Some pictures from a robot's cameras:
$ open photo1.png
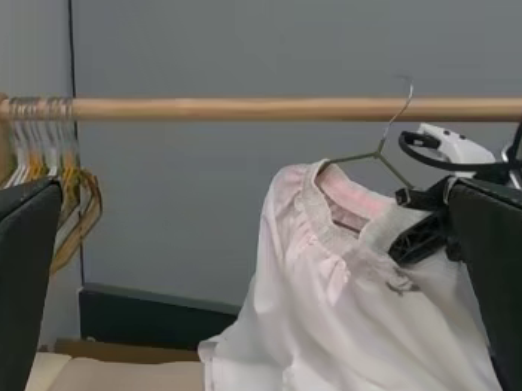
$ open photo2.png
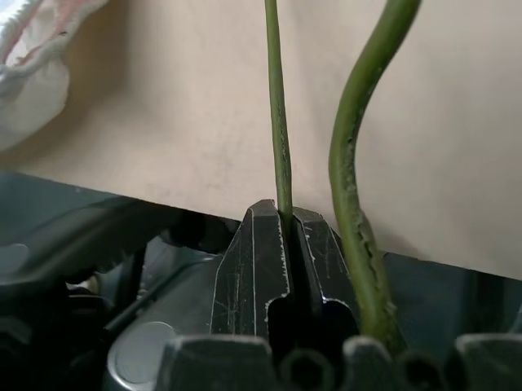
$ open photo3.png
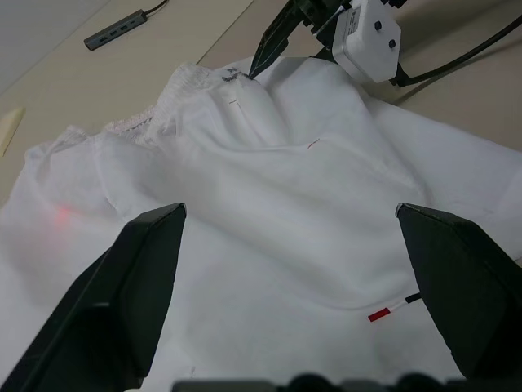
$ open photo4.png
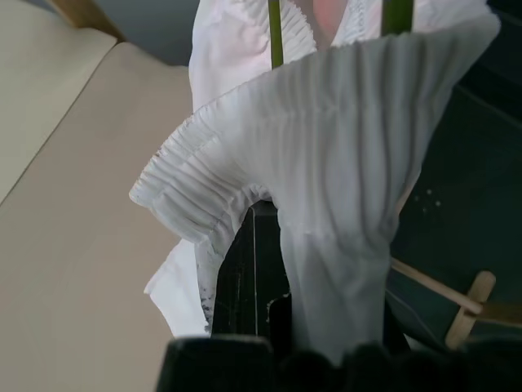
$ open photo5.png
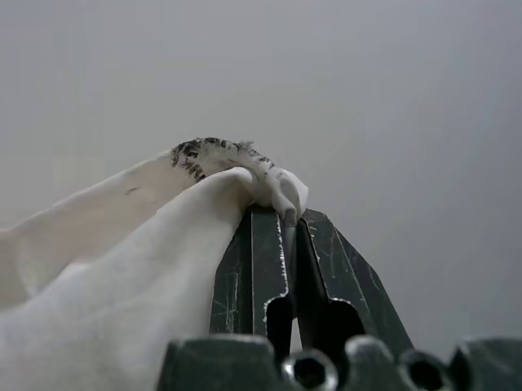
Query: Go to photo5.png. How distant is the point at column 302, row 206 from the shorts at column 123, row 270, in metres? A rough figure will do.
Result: Roughly 0.05 m
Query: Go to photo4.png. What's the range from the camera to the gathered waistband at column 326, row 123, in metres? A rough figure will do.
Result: Roughly 0.07 m
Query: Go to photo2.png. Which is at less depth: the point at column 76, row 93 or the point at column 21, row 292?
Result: The point at column 76, row 93
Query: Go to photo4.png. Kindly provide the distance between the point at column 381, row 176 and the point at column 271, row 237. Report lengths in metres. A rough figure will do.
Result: Roughly 0.03 m
